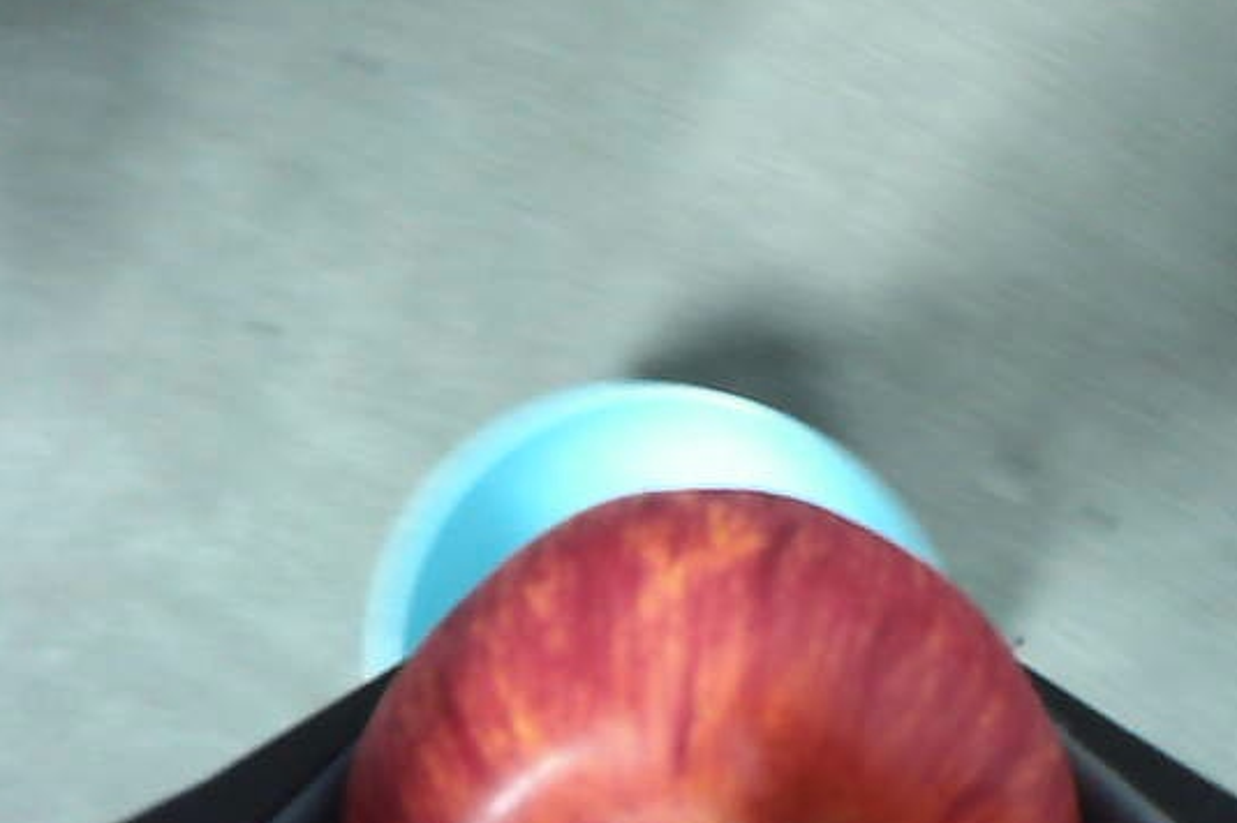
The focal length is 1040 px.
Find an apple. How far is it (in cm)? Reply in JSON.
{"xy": [706, 685], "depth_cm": 8.2}
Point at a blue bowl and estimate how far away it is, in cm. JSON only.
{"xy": [583, 447], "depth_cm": 23.6}
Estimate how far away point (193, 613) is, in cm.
28.2
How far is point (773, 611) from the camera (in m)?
0.085
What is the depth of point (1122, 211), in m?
0.254
